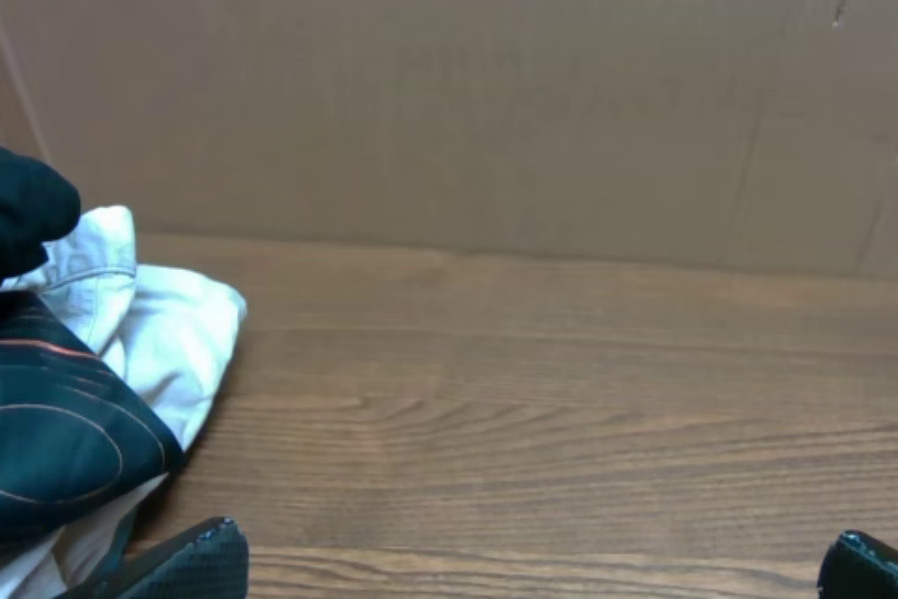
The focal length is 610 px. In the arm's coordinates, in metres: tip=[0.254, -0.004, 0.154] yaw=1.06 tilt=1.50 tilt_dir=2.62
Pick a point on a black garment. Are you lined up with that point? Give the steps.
Black garment: at (6, 199)
Going straight down, the gripper lands: below the image
Offset right in the image: about -0.208 m
Offset up in the image: about 0.167 m
Image right, in the arm's axes = (cos(yaw), sin(yaw)) = (cos(1.06), sin(1.06)) = (0.489, 0.872)
Image up, in the arm's axes = (-sin(yaw), cos(yaw)) = (-0.872, 0.489)
Move = offset right * image right + offset up * image up = -0.208 * (0.489, 0.872) + 0.167 * (-0.872, 0.489) = (-0.247, -0.100) m
Goal = tip + move = (0.254, -0.004) + (-0.247, -0.100) = (0.007, -0.104) m
Distance to move = sqrt((-0.247)^2 + (-0.100)^2) = 0.266 m
Lined up (within 0.02 m)? 0.266 >= 0.02, so no
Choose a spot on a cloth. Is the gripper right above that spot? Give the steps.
Cloth: at (156, 317)
Going straight down, the gripper lands: below the image
Offset right in the image: about -0.211 m
Offset up in the image: about 0.241 m
Image right, in the arm's axes = (cos(yaw), sin(yaw)) = (cos(1.06), sin(1.06)) = (0.489, 0.872)
Image up, in the arm's axes = (-sin(yaw), cos(yaw)) = (-0.872, 0.489)
Move = offset right * image right + offset up * image up = -0.211 * (0.489, 0.872) + 0.241 * (-0.872, 0.489) = (-0.313, -0.066) m
Goal = tip + move = (0.254, -0.004) + (-0.313, -0.066) = (-0.059, -0.070) m
Distance to move = sqrt((-0.313)^2 + (-0.066)^2) = 0.320 m
Lined up (within 0.02 m)? 0.320 >= 0.02, so no
